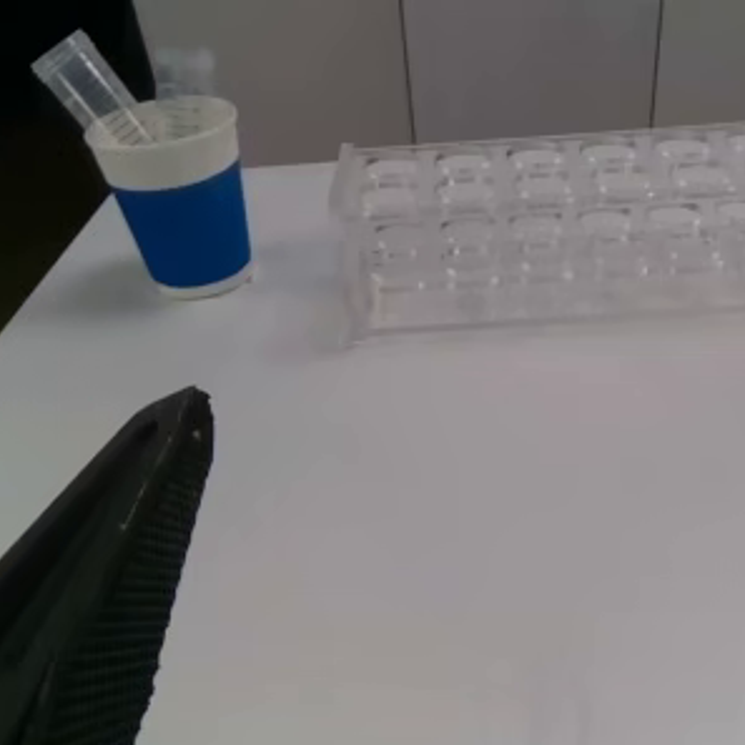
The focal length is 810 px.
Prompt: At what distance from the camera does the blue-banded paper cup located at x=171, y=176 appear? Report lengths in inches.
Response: 16.0 in

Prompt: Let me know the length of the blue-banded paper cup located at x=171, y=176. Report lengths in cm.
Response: 10.2 cm

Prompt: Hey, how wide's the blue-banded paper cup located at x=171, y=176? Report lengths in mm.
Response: 62 mm

